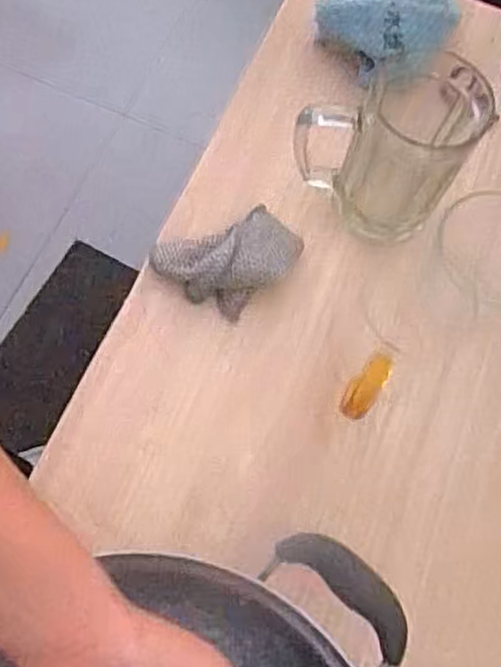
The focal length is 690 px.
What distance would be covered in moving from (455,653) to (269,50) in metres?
0.47

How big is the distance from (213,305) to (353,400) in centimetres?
12.6

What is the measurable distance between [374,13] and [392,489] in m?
0.37

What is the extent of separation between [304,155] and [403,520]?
26.3 cm

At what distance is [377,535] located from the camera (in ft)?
1.52

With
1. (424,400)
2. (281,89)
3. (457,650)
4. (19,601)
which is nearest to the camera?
(19,601)

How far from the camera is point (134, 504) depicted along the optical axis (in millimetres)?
455

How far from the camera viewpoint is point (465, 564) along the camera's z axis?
468 millimetres

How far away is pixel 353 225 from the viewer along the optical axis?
1.732 feet

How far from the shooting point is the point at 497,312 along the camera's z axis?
1.644 feet

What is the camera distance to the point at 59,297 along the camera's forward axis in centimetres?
125.5

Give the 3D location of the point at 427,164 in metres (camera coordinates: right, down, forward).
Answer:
(0.115, -0.110, 0.441)

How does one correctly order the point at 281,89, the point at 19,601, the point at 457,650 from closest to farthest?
the point at 19,601
the point at 457,650
the point at 281,89

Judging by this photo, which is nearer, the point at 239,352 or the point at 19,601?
the point at 19,601

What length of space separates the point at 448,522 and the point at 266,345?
167 mm

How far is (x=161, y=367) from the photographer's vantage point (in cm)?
48.4

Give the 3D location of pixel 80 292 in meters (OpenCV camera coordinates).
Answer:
(-0.316, -0.079, 1.263)

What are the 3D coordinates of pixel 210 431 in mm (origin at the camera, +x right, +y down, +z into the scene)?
(-27, 65, 476)

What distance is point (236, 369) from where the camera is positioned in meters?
0.49

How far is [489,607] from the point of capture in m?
0.46

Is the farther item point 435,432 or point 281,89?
point 281,89

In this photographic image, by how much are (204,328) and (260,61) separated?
24.8 cm
